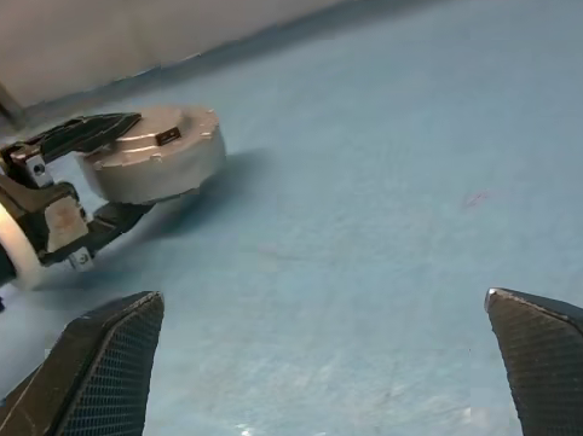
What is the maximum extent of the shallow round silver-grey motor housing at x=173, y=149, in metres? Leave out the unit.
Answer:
0.093
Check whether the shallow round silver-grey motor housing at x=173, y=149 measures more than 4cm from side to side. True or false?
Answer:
True
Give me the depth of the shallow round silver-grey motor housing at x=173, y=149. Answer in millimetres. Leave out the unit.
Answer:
301
